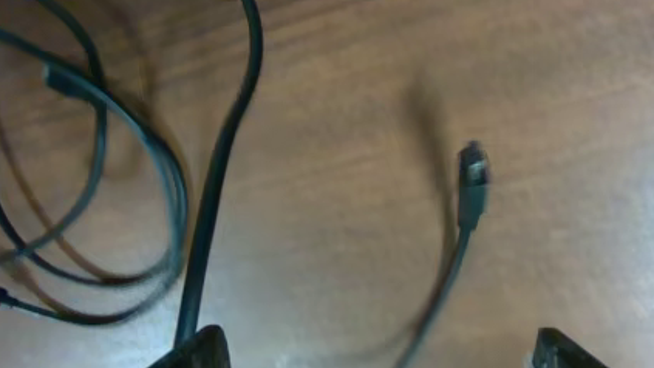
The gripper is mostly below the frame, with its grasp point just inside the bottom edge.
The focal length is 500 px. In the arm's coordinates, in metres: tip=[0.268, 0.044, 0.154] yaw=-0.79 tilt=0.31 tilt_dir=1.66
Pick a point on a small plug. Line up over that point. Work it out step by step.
Small plug: at (472, 180)
Where the gripper would land: (462, 174)
Offset right in the image: about 0.005 m
Offset up in the image: about -0.002 m
Image right, in the arm's axes = (cos(yaw), sin(yaw)) = (cos(-0.79), sin(-0.79)) = (0.704, -0.710)
Image up, in the arm's axes = (-sin(yaw), cos(yaw)) = (0.710, 0.704)
Move = offset right * image right + offset up * image up = 0.005 * (0.704, -0.710) + (-0.002) * (0.710, 0.704) = (0.002, -0.005) m
New position = tip + move = (0.268, 0.044) + (0.002, -0.005) = (0.270, 0.039) m
Length of the move = sqrt(0.002^2 + (-0.005)^2) = 0.005 m
Lined up before moving (within 0.02 m)? 0.005 < 0.02, so yes
